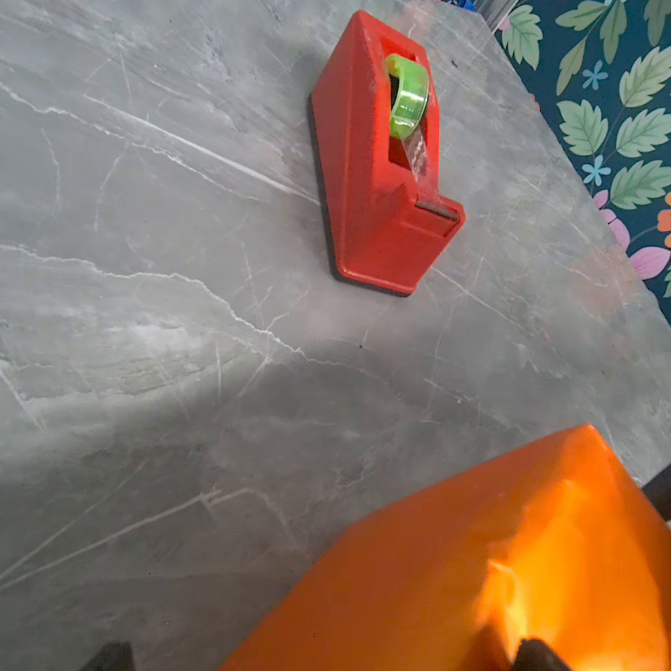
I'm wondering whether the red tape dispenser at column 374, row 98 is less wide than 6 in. yes
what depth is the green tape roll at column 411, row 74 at 282 mm
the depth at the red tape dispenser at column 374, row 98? 278 mm
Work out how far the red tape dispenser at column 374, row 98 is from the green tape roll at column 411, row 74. 28 mm
